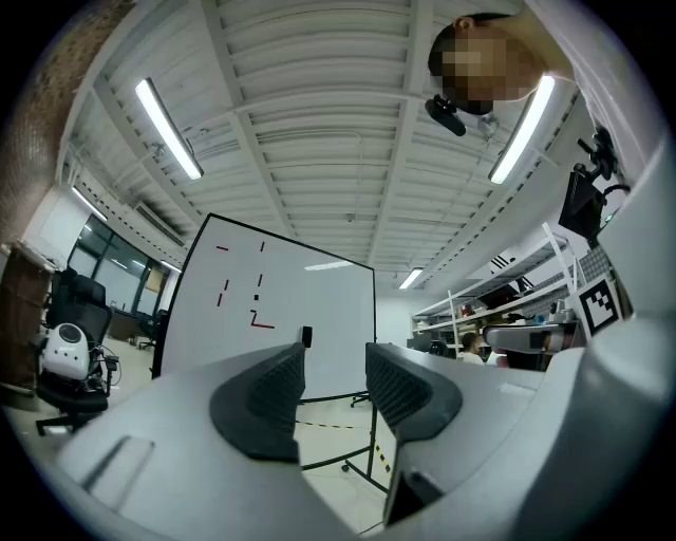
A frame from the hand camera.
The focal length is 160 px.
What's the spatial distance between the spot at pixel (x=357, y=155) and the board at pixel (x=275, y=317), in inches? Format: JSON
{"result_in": 70.4}

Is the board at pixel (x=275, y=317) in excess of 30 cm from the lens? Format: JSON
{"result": true}

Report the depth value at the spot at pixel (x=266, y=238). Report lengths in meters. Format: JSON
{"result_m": 0.887}

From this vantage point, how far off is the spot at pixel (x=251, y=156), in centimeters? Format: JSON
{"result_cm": 135.5}

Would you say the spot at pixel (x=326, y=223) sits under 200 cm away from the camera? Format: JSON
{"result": false}

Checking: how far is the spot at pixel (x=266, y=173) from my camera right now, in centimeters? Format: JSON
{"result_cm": 167.6}

